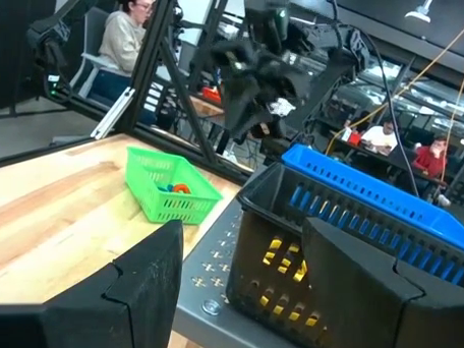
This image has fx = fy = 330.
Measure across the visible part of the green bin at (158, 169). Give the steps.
Physical size ≈ 14.2 cm
Opposite edges: (127, 183), (217, 191)
Size in the image = √((217 − 127)² + (191 − 183)²) = 90 px
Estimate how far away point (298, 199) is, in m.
0.227
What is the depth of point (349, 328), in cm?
8.1
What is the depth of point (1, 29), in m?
2.157
